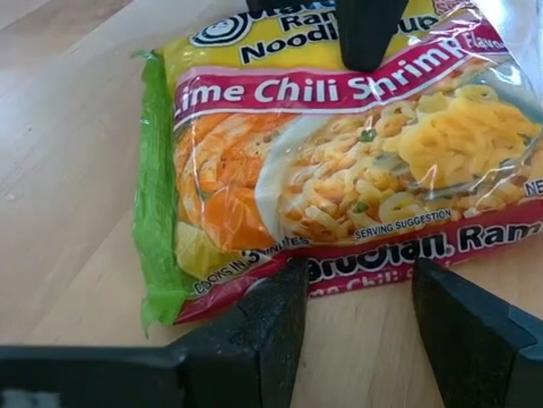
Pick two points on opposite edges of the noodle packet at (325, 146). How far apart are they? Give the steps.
True span ≈ 12.3 cm
Edges: (140, 181), (540, 106)
Span in pixels = sqrt((540 - 140)^2 + (181 - 106)^2) = 407 px
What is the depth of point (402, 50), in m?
0.115
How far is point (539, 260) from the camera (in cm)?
10.8
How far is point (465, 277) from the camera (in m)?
0.106
